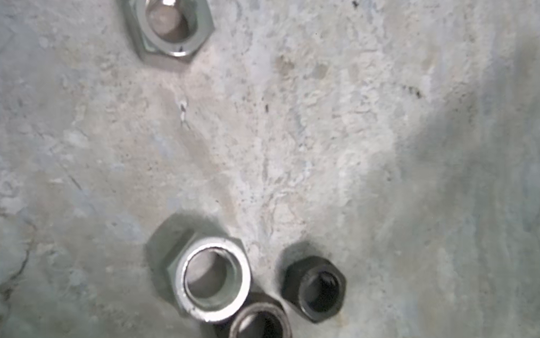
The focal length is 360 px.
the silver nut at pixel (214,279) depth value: 10.9 cm
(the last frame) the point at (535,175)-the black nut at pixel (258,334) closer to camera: the black nut at pixel (258,334)
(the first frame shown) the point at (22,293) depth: 8.6 cm
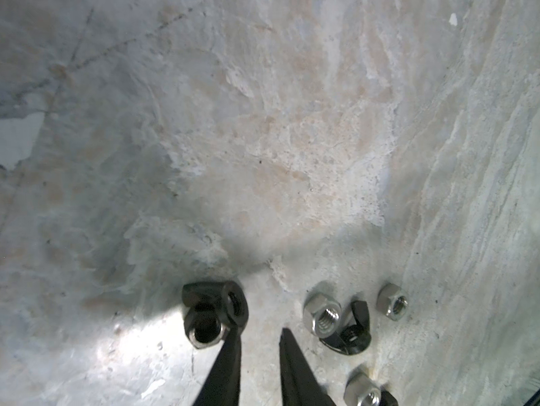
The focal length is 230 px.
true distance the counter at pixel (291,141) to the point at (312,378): 9.4 cm
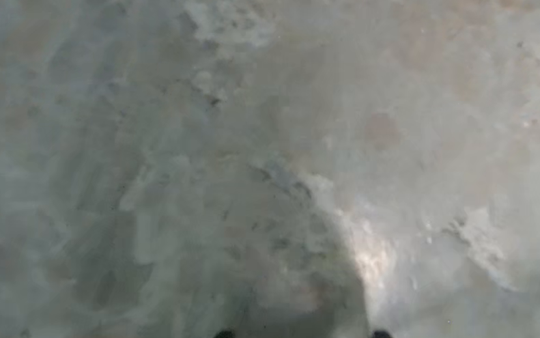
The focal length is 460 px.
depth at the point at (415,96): 9.1 cm
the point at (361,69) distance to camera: 8.8 cm
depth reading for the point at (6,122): 8.4 cm
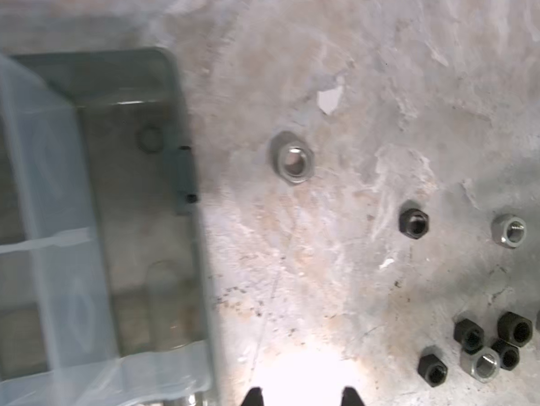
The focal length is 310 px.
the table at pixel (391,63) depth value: 20.9 cm
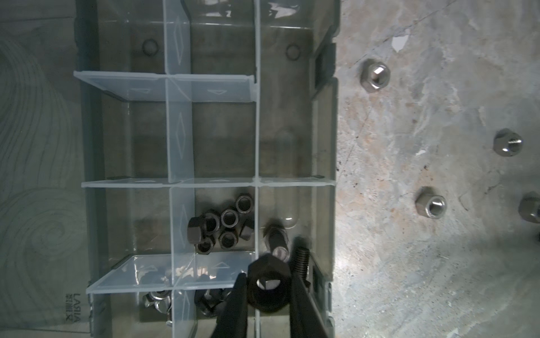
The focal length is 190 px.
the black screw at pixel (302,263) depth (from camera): 18.7 cm
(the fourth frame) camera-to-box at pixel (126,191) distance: 19.5 cm
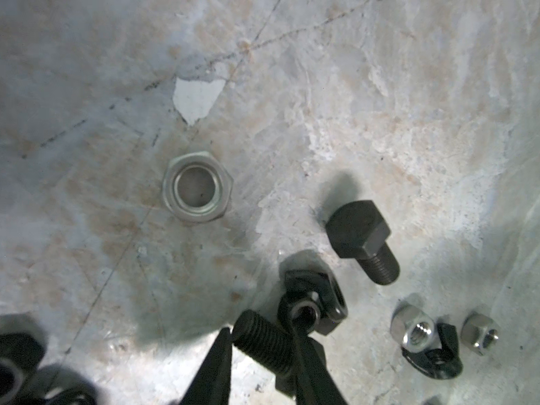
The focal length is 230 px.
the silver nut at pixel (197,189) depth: 9.0 cm
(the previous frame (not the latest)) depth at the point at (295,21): 18.9 cm
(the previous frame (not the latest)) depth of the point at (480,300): 22.1 cm
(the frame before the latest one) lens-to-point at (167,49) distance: 13.3 cm
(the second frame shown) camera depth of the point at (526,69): 21.1 cm
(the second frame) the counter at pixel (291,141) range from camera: 12.0 cm
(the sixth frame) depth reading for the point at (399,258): 13.2 cm
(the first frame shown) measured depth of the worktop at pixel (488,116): 16.2 cm
